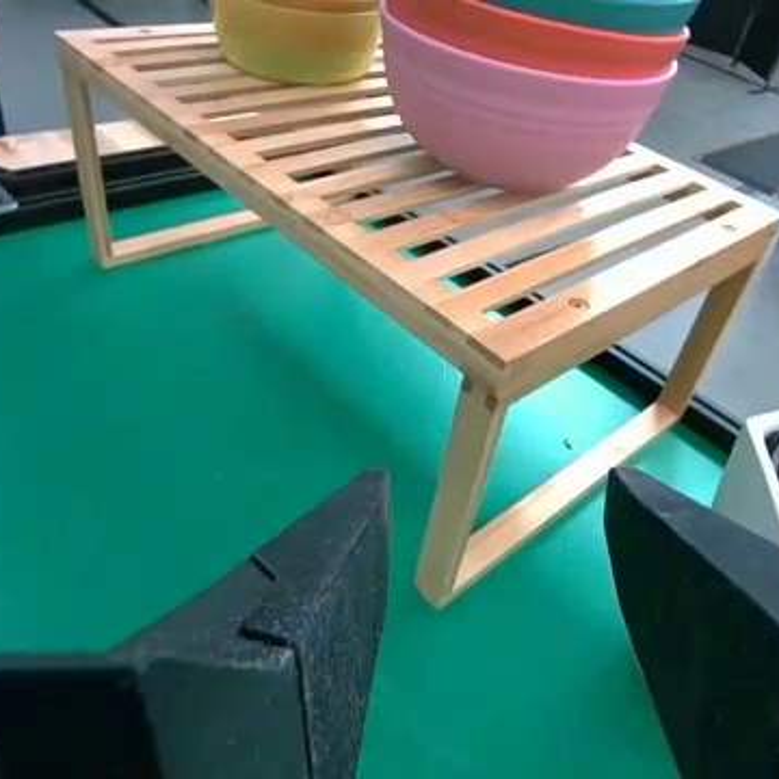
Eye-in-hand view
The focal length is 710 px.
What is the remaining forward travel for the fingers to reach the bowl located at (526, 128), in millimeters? roughly 263 millimeters
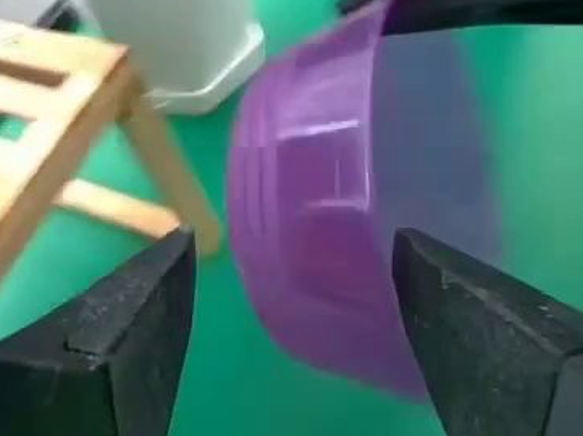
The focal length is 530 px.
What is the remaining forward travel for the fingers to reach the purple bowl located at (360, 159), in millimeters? roughly 6 millimeters
